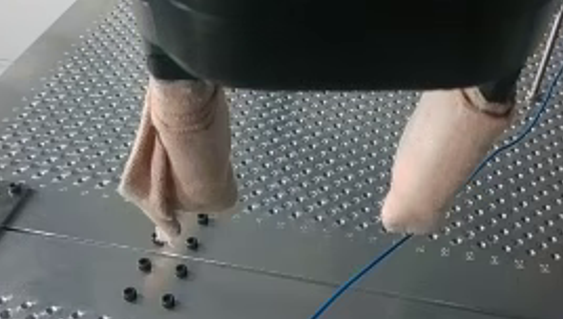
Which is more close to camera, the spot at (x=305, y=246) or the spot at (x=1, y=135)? spot at (x=305, y=246)
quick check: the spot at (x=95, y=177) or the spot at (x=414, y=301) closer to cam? spot at (x=414, y=301)
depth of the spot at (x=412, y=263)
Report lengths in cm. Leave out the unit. 53.5
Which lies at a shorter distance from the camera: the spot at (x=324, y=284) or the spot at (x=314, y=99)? spot at (x=324, y=284)
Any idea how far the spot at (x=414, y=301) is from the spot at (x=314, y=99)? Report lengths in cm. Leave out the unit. 27.8
